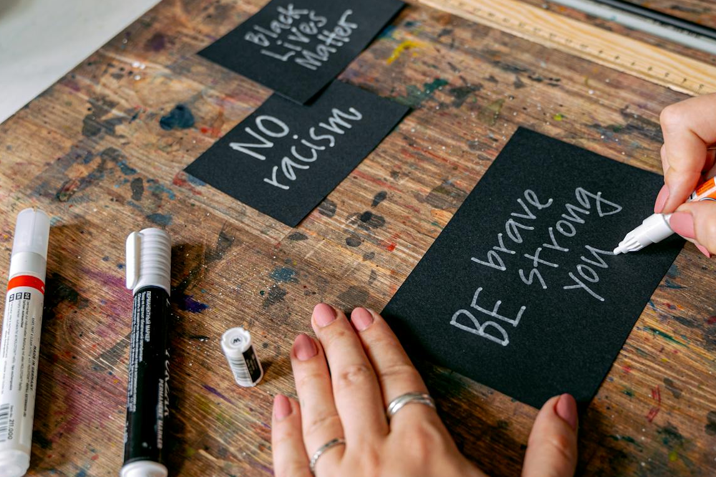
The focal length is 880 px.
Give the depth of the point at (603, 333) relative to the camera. It's 0.407 m away.
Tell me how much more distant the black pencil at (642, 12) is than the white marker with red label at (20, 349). Something like 0.131 m.
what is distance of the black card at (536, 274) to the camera 0.426 m from the camera.
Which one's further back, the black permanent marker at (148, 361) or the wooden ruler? That would be the wooden ruler.
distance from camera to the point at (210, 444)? Roughly 0.380 m from the viewpoint.
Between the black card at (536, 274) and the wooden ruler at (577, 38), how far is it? That's roughly 0.174 m.
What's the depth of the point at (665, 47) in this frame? About 0.519 m from the camera.
